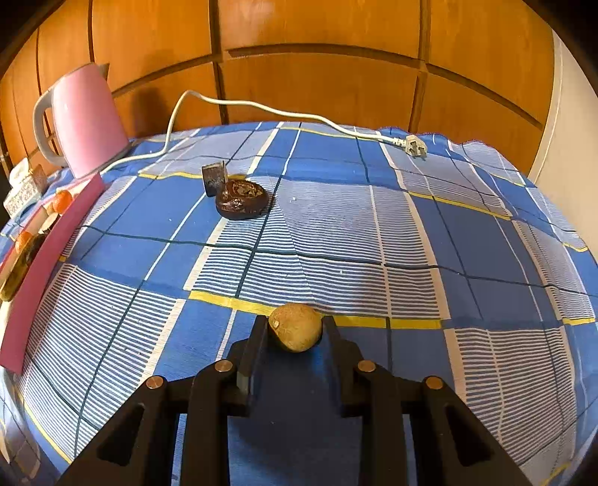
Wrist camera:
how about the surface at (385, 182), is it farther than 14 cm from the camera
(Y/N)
Y
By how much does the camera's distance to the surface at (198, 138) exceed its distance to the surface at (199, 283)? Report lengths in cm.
About 19.5 cm further away.
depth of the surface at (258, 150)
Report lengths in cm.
That's 28.2 cm.
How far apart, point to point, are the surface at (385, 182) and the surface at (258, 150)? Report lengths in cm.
Approximately 16.9 cm.
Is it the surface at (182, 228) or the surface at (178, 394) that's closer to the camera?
The surface at (178, 394) is closer.
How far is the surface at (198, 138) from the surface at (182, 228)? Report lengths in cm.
Roughly 25.4 cm.
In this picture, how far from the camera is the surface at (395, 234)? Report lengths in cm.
17.6 cm from the camera.
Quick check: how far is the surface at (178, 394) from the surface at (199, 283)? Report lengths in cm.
Approximately 9.1 cm.
